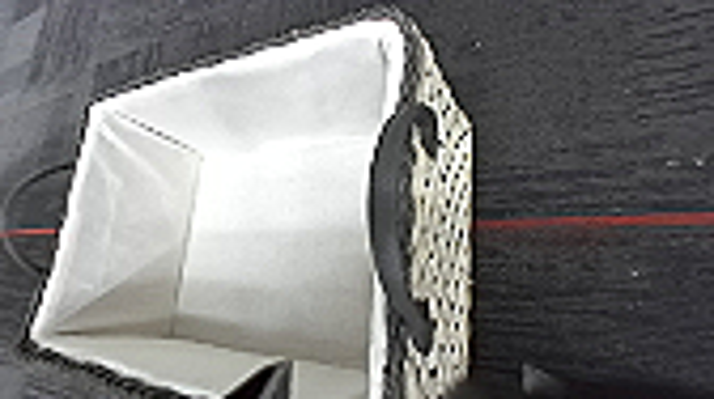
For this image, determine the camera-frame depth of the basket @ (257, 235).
459 mm.

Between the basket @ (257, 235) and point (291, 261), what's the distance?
64 mm.

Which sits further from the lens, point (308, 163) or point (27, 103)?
Point (27, 103).

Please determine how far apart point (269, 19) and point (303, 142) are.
256 mm.

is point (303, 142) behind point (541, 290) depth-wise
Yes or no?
Yes.

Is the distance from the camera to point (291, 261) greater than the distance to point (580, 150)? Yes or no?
Yes.

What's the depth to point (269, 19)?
572 mm.

